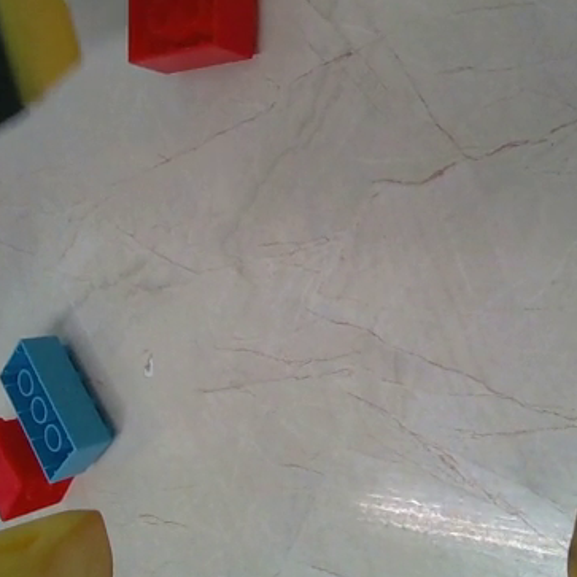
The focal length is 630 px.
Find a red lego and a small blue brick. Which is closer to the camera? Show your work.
Red lego: at (193, 19), depth ≈ 22.1 cm
Small blue brick: at (69, 433), depth ≈ 28.3 cm
Compare the depths: 22.1 < 28.3
Closer to the camera: red lego
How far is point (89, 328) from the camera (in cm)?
30.6
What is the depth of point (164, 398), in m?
0.277
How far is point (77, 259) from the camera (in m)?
0.308
